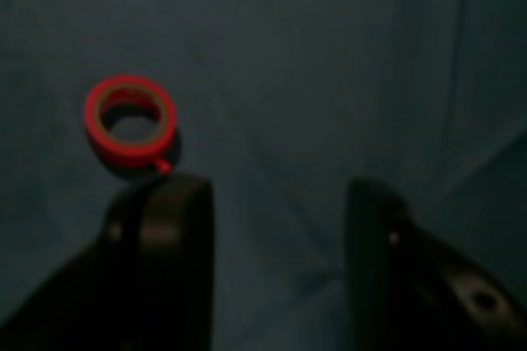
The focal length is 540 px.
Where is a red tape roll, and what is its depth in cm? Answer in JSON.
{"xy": [128, 90], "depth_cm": 27.6}
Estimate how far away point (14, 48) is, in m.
0.277
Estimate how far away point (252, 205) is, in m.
0.295
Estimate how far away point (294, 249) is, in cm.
29.6
